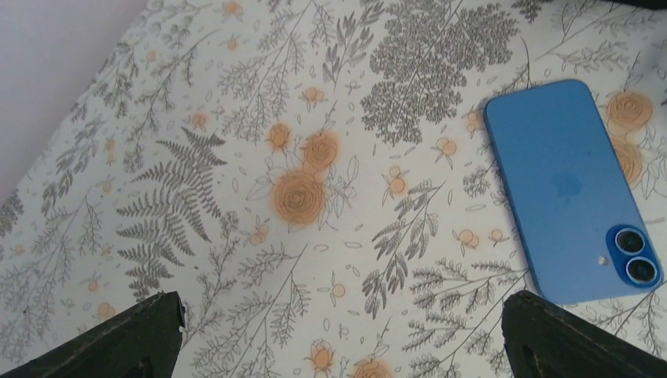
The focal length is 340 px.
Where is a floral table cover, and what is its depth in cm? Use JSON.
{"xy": [263, 175], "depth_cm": 28.2}
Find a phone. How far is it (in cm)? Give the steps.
Position in the image: (591, 259)
Edge pixels: (539, 87), (604, 297)
Size in pixels = √((604 - 539)² + (297 - 87)²) = 220 px
Real size ≈ 14.6 cm
Depth = focal length × real size / size in pixels = 340 × 14.6 / 220 = 22.6 cm
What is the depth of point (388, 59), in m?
0.28
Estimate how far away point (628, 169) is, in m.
0.23
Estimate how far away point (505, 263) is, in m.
0.23
